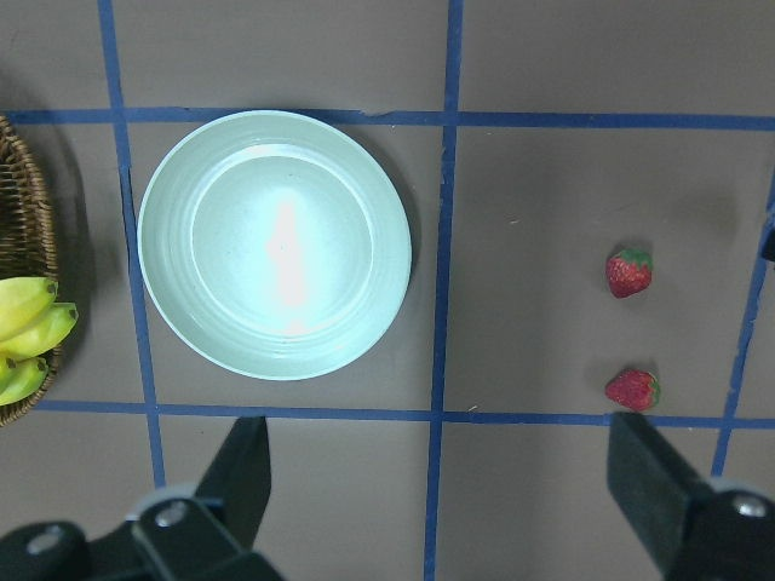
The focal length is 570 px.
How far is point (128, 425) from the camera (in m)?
0.480
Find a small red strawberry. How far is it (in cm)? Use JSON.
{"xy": [633, 387], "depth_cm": 43.6}
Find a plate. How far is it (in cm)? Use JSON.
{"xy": [275, 245], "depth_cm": 42.6}
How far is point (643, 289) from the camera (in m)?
0.435
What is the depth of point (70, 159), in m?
0.416
